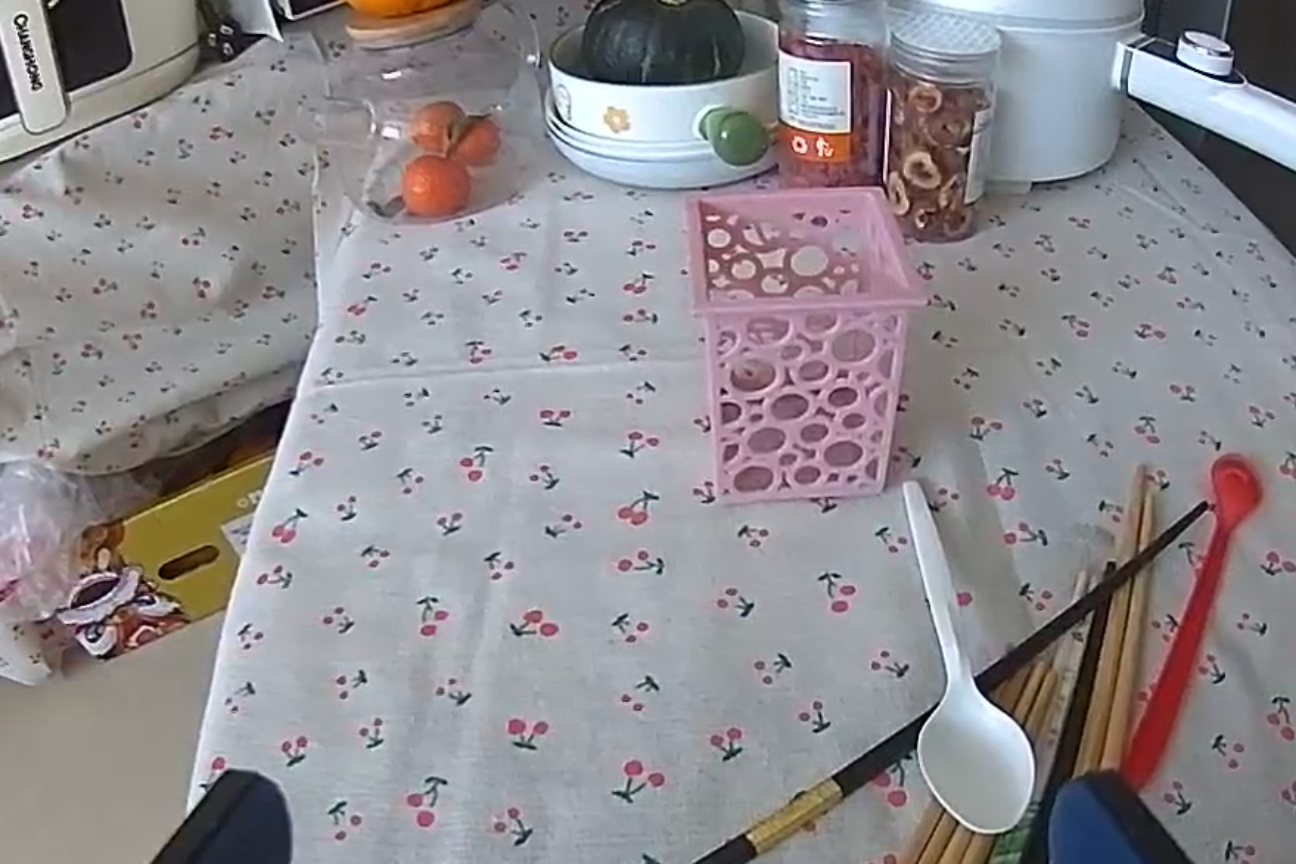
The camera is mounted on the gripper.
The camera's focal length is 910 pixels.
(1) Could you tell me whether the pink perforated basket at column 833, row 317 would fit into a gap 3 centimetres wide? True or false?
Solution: false
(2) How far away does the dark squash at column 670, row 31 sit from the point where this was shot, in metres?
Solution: 0.472 metres
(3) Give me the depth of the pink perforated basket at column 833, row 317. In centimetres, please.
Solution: 29.0 centimetres
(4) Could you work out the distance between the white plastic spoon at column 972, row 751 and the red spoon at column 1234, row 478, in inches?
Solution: 7.5 inches
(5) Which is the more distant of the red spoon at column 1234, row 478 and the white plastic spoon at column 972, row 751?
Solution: the red spoon
